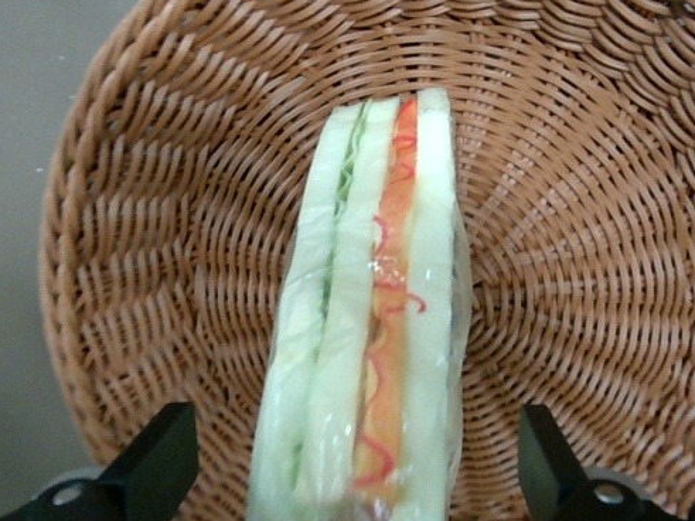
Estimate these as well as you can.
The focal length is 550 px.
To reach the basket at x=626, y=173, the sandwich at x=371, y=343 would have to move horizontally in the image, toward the right.
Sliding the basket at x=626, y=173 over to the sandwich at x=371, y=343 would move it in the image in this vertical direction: down.
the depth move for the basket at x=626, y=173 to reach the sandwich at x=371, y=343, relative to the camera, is closer
